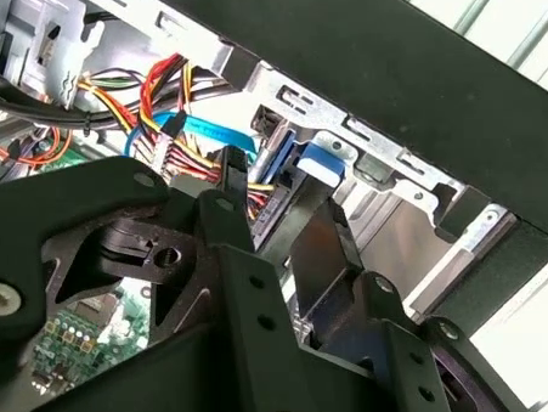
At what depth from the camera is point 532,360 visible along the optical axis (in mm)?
387

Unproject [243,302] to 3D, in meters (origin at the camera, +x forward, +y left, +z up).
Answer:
(0.083, 0.005, -0.017)

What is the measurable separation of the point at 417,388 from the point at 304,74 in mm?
102

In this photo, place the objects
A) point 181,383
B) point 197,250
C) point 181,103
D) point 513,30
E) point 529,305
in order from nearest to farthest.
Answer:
1. point 181,383
2. point 197,250
3. point 181,103
4. point 513,30
5. point 529,305

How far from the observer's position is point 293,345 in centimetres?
7.9

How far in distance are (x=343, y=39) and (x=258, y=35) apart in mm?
26

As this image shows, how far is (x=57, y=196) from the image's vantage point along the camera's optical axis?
0.089 meters

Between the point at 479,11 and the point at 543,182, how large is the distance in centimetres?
18.3

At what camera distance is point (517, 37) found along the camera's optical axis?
0.303 meters

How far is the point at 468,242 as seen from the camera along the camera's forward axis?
0.578 ft

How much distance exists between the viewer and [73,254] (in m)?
0.095

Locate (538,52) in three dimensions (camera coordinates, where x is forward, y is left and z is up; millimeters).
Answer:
(305, -161, 93)

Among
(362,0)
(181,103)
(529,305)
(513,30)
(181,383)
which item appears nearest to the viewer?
(181,383)

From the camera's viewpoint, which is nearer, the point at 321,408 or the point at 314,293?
the point at 321,408

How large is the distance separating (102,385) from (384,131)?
0.400 feet

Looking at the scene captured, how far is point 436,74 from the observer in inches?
5.91

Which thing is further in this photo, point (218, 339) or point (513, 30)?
point (513, 30)

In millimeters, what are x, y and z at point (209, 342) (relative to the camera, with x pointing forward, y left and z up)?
(80, 11, -23)

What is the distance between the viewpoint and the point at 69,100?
0.286 m

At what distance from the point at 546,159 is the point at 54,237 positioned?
146mm

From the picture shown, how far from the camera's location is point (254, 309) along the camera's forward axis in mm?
83

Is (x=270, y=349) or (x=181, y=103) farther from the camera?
(x=181, y=103)

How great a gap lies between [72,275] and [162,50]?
25.3 cm
